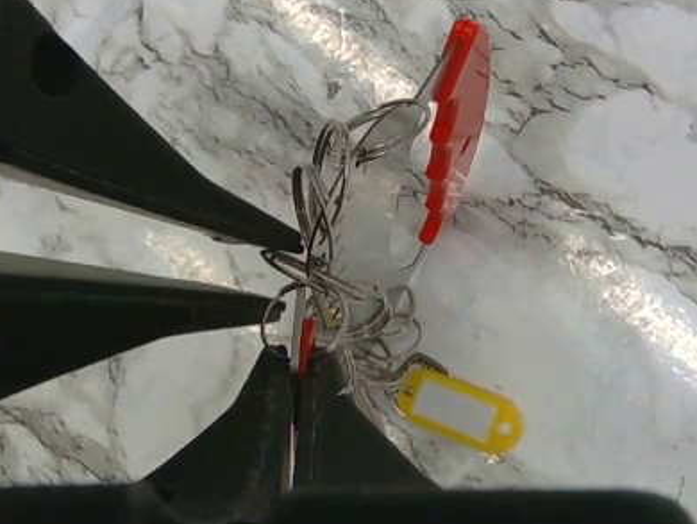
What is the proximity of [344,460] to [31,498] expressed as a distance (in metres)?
0.055

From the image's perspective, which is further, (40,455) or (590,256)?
(40,455)

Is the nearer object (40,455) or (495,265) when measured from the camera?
(495,265)

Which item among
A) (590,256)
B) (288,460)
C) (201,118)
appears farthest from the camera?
(201,118)

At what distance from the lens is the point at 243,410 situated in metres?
0.104

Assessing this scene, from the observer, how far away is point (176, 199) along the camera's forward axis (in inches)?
4.62

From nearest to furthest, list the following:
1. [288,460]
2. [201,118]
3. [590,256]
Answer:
[288,460] < [590,256] < [201,118]

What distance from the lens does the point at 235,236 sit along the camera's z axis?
0.450ft

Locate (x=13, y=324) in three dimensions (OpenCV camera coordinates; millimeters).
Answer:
(-45, 8, 92)

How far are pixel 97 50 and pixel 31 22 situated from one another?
0.237 m

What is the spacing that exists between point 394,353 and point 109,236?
13.3 centimetres

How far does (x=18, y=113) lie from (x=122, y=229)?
225 millimetres

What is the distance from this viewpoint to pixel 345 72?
28.1 cm

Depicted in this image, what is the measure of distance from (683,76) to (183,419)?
0.785ft

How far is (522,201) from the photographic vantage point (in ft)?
0.884

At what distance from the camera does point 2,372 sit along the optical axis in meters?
0.092

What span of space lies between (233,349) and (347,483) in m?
0.221

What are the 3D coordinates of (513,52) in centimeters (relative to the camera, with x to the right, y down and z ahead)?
(6.3, -7.9, 26.8)

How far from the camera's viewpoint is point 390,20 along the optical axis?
277 millimetres

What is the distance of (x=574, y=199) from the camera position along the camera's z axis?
10.47 inches

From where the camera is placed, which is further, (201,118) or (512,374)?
(201,118)

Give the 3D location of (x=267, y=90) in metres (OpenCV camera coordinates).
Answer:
(-0.033, -0.070, 0.287)

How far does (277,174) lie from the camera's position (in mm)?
288
